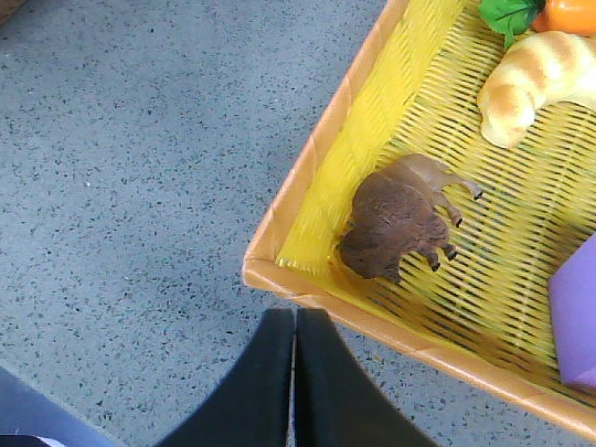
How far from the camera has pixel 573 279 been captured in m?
0.28

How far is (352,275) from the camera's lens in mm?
296

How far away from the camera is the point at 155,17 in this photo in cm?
38.7

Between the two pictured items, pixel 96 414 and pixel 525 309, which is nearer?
pixel 96 414

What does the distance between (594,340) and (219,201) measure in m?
0.21

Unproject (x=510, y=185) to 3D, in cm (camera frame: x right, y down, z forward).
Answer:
(13.3, -2.4, 34.3)

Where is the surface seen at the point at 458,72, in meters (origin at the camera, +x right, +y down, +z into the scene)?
(0.111, -0.105, 0.378)

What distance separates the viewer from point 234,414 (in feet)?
0.24

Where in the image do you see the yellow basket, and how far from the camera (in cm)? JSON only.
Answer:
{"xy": [331, 183], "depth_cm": 28.2}

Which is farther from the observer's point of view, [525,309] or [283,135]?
[283,135]

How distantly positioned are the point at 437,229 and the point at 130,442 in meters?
0.19

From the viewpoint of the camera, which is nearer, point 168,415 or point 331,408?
point 331,408

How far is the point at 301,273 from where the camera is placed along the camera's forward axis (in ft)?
0.82

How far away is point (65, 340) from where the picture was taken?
29.7 cm

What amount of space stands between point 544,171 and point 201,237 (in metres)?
0.22

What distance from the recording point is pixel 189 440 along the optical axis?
6.7 cm

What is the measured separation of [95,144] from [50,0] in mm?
125

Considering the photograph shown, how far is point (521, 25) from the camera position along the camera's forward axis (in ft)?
1.23

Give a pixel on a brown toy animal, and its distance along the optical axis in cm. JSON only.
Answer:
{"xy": [397, 222], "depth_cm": 28.8}
